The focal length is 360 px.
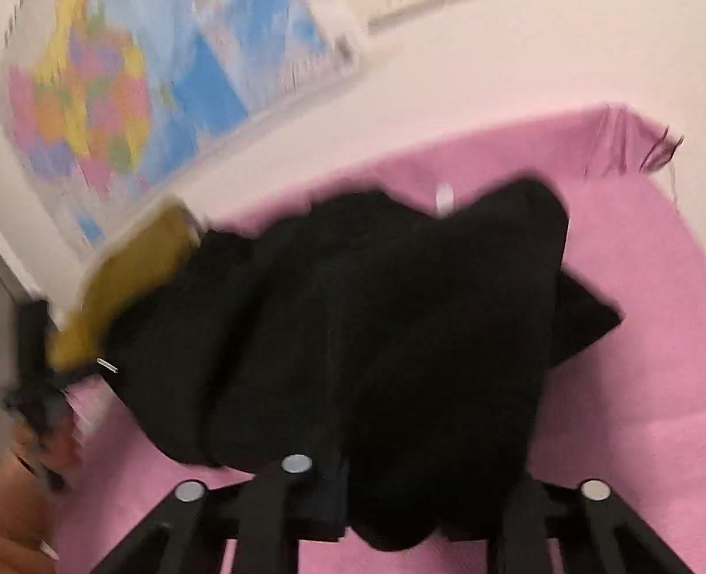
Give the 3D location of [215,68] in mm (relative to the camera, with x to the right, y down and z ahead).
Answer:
(-172, -266, 354)

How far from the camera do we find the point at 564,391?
13.0 cm

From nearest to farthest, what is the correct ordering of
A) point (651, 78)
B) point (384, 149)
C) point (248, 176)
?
point (651, 78)
point (384, 149)
point (248, 176)

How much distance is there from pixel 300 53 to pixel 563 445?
40.1 cm

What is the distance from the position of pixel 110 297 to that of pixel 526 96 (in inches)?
21.46

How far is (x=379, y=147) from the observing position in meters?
0.38

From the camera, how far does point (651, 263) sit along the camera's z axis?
0.15m

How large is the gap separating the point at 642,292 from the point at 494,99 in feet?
0.83

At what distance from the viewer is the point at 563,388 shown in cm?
13.1

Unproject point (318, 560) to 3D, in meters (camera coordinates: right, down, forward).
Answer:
(-0.018, 0.116, 0.121)

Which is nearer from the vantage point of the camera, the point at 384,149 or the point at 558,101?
the point at 558,101

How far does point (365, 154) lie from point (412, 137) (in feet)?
0.19

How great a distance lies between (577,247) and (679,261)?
0.07 m

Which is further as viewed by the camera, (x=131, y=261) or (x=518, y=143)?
(x=131, y=261)

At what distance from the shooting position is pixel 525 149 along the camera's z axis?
0.30 m

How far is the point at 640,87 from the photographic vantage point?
0.22m

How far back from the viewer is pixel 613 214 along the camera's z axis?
0.19 m

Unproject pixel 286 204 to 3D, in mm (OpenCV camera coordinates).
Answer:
(-87, -107, 455)

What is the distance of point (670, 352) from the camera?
0.11 meters

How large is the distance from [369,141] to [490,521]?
1.244 ft

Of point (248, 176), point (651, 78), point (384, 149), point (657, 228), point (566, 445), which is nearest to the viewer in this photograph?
point (566, 445)

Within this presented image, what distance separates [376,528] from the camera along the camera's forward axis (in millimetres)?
79

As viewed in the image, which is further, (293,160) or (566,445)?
(293,160)
